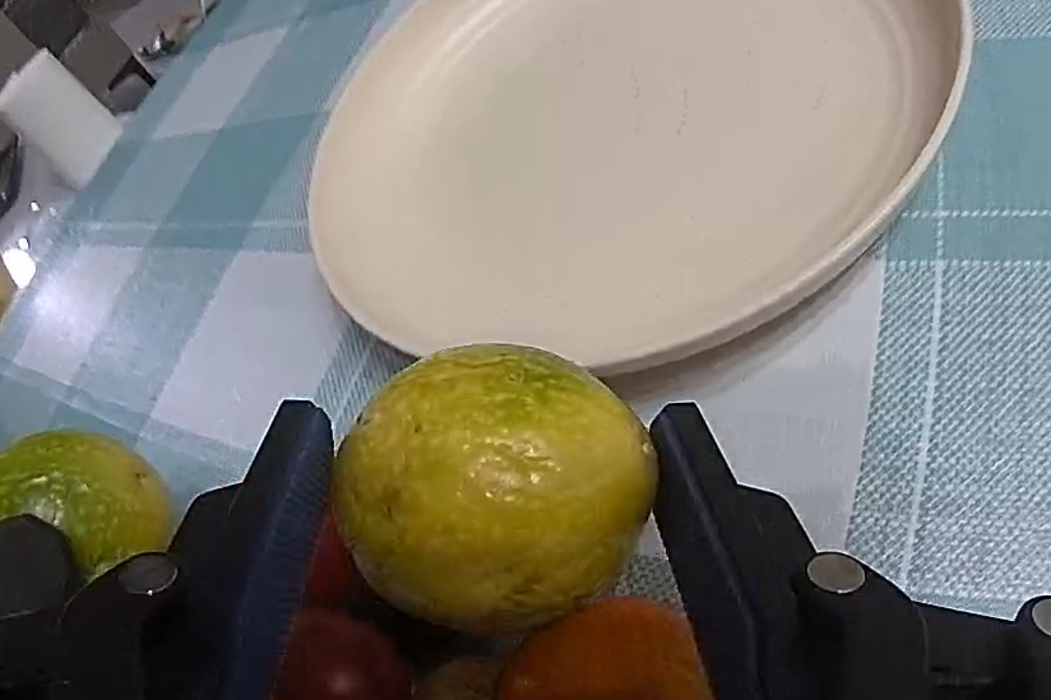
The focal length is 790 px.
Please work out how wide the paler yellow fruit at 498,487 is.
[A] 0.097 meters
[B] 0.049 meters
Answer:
B
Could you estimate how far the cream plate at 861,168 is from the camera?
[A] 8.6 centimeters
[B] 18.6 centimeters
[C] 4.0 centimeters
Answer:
B
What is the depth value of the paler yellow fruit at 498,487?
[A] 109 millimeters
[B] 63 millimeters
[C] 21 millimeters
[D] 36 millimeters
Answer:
A
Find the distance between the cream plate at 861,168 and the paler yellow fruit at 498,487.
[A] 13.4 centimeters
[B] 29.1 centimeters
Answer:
A
